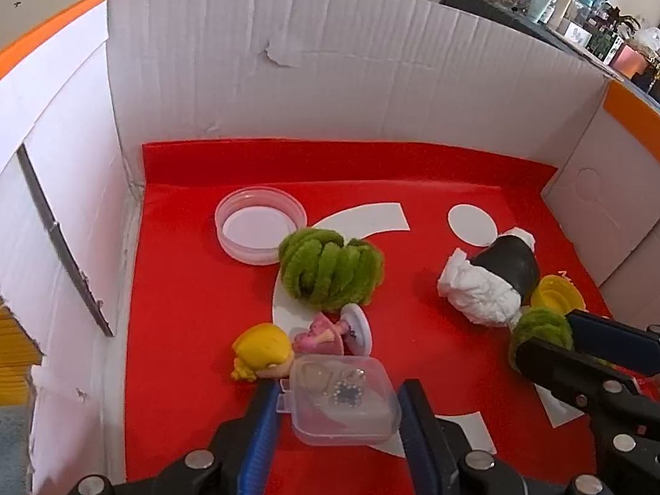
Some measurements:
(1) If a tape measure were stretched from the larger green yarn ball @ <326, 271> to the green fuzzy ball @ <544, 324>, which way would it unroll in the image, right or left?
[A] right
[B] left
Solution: A
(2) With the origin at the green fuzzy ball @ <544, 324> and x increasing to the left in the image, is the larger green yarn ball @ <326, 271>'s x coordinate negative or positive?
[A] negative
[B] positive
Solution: B
